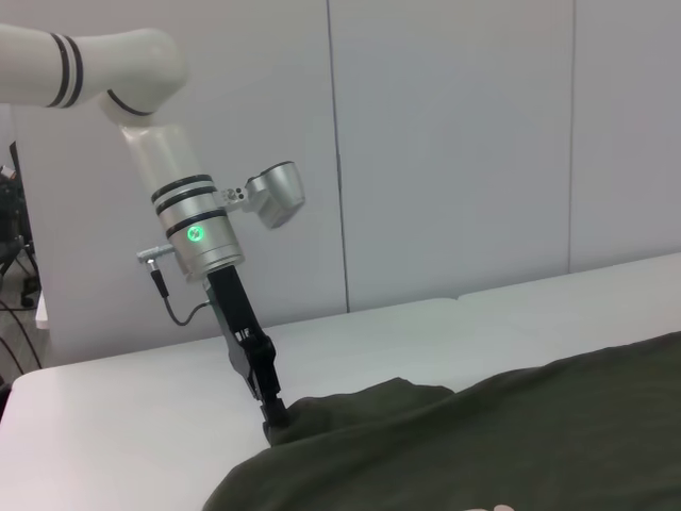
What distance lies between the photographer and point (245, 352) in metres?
0.56

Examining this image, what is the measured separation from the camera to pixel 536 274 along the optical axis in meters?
1.06

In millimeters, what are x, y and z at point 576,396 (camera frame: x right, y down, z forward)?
(223, 134, 629)

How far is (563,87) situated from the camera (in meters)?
0.99

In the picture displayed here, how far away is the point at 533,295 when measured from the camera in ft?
3.16

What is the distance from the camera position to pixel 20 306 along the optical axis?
3.26 meters

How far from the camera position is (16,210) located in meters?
1.66

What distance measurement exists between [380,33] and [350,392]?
0.49 meters

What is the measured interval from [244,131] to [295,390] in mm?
354

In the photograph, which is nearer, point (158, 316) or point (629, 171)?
point (158, 316)

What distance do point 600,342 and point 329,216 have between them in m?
0.39

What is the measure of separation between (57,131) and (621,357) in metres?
0.70

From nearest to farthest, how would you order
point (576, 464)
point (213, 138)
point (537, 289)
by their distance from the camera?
point (576, 464) → point (213, 138) → point (537, 289)

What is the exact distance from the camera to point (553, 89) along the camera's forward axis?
986 millimetres

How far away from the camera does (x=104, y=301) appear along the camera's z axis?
0.85m

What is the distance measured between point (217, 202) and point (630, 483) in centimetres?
40.3

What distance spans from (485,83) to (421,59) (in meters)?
0.11

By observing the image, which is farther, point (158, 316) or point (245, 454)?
point (158, 316)

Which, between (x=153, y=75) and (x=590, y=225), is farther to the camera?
(x=590, y=225)

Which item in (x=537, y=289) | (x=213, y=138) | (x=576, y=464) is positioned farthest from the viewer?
(x=537, y=289)

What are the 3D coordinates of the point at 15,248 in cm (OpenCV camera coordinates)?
(-90.0, -2.7, 177.1)

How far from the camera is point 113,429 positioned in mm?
632

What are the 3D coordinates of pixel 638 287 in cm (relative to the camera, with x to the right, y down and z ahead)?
(43.4, 4.4, 96.5)
